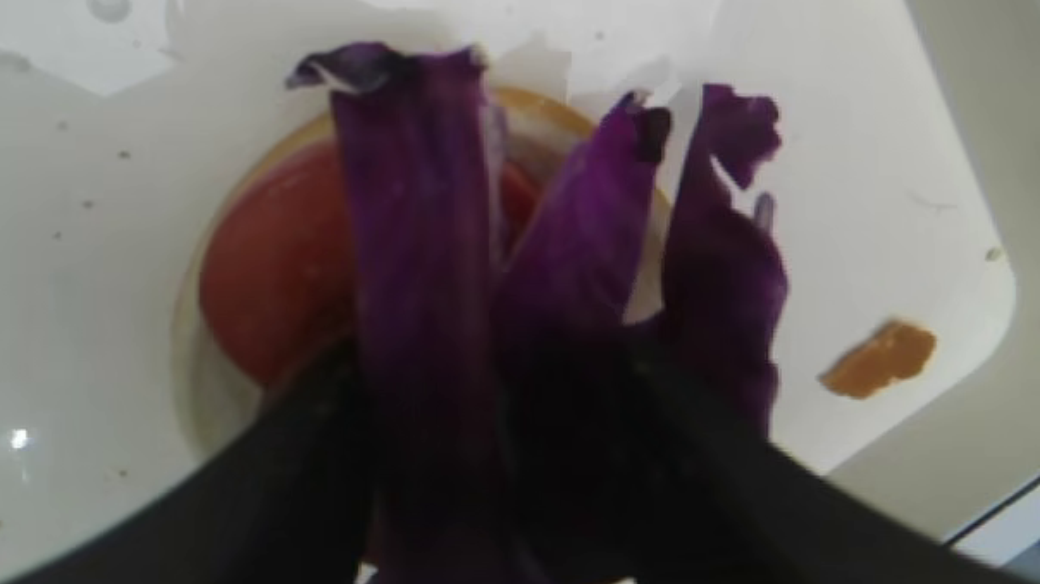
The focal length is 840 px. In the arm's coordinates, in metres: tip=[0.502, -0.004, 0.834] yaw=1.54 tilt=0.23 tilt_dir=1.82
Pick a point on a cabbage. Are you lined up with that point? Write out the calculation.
Cabbage: at (524, 402)
Where the gripper would land: (497, 400)
Offset right in the picture ~ 0.003 m
Offset up in the picture ~ 0.002 m
Picture right, in the arm's axes = (cos(yaw), sin(yaw)) = (cos(1.54), sin(1.54)) = (0.031, 1.000)
Picture up, in the arm's axes = (-sin(yaw), cos(yaw)) = (-1.000, 0.031)
Move = offset right * picture right + offset up * picture up = 0.003 * (0.031, 1.000) + 0.002 * (-1.000, 0.031) = (-0.002, 0.003) m
Goal = tip + move = (0.502, -0.004) + (-0.002, 0.003) = (0.500, -0.001) m
Length of the move = sqrt((-0.002)**2 + 0.003**2) = 0.004 m
Lined up (within 0.02 m)? 0.004 < 0.02, so yes
